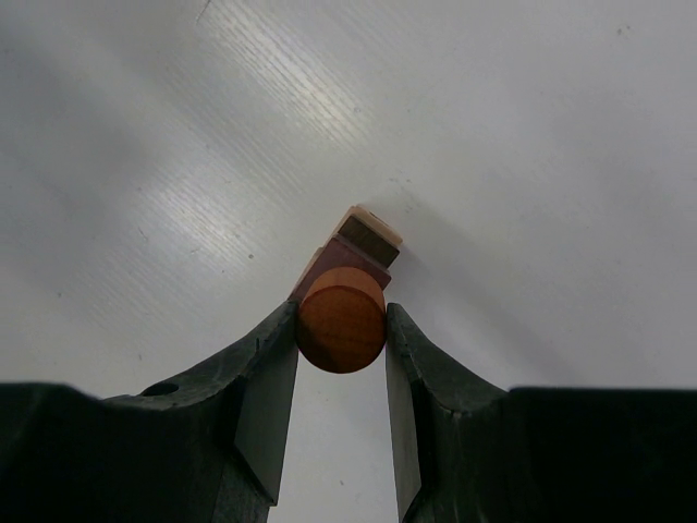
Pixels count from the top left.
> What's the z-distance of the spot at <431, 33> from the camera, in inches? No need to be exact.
11 inches.
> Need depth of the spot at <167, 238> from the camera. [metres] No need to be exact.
0.30 metres.
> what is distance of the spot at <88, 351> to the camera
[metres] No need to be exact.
0.31 metres.
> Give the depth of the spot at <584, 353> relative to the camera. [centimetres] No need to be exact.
30 centimetres.
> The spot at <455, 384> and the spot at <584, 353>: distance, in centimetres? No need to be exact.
27 centimetres.
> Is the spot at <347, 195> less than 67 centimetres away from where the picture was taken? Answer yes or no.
Yes.
